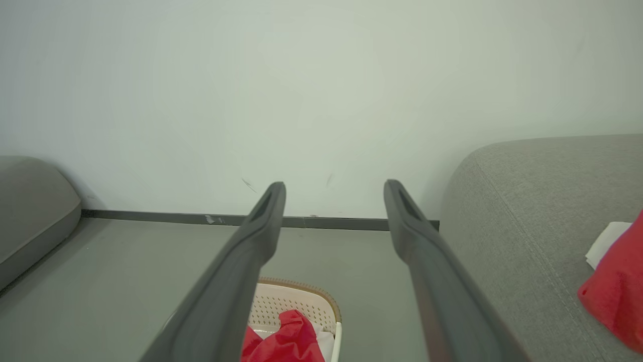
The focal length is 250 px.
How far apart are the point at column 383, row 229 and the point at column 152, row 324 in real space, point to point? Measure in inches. approximately 25.7 inches
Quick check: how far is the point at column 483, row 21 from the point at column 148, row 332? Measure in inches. approximately 37.7 inches
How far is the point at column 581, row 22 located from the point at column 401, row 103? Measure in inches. approximately 12.6 inches
